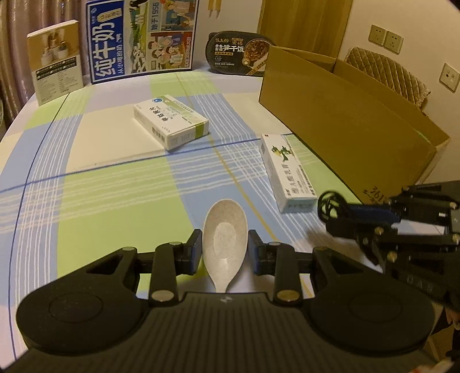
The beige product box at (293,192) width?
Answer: 44 mm
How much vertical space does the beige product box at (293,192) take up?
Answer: 28 mm
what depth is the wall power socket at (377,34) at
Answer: 601 mm
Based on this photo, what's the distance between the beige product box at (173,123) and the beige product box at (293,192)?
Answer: 186 mm
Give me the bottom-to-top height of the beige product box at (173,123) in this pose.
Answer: 25 mm
